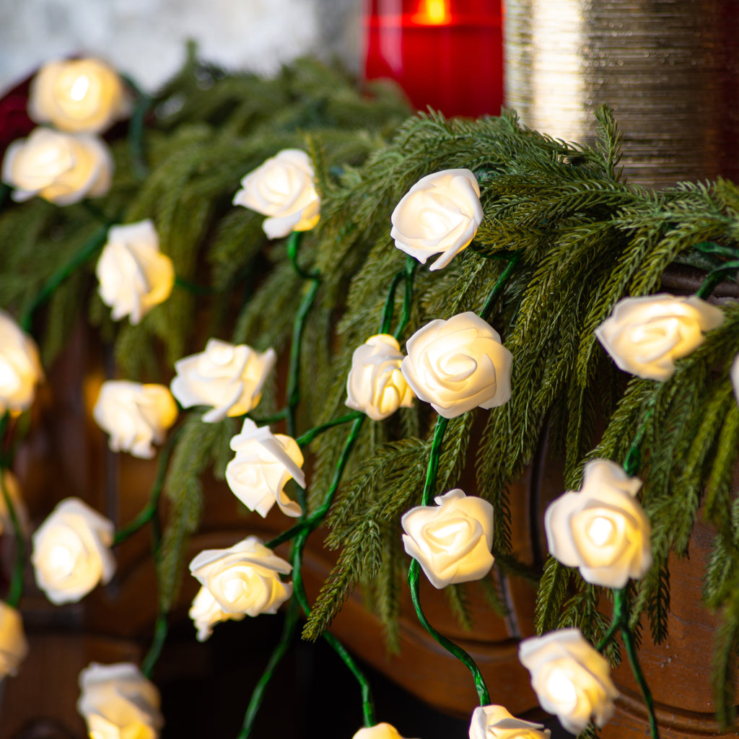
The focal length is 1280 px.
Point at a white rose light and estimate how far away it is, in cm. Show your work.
Location: (602, 527)
Endpoints: (591, 461), (612, 587)
Size in the image = √((612 − 591)² + (587 − 461)²) = 128 px
Actual size ≈ 4.9 cm
Depth = focal length × actual size ÷ size in the image = 1280 × 4.9 ÷ 128 = 49.0 cm
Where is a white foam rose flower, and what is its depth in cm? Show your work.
Location: (656, 332)
Endpoints: (605, 348), (722, 312)
Size in the image = √((722 − 605)² + (348 − 312)²) = 122 px
Actual size ≈ 4.9 cm
Depth = focal length × actual size ÷ size in the image = 1280 × 4.9 ÷ 122 = 51.4 cm
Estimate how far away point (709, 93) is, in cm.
64.9
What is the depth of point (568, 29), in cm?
65.6
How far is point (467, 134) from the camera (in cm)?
62.2
